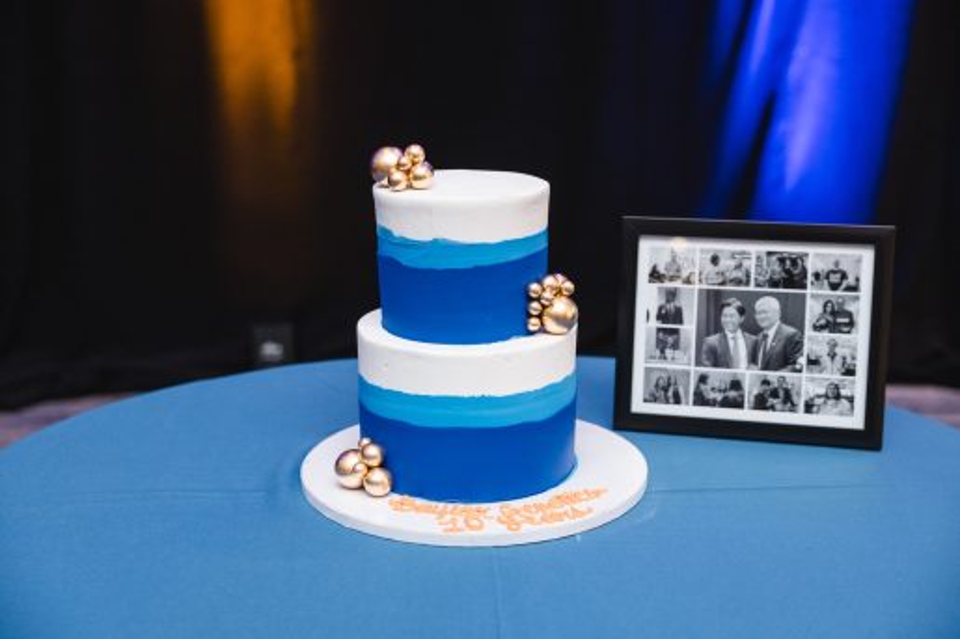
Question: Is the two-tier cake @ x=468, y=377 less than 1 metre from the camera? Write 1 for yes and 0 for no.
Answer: 0

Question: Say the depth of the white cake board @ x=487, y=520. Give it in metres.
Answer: 1.397

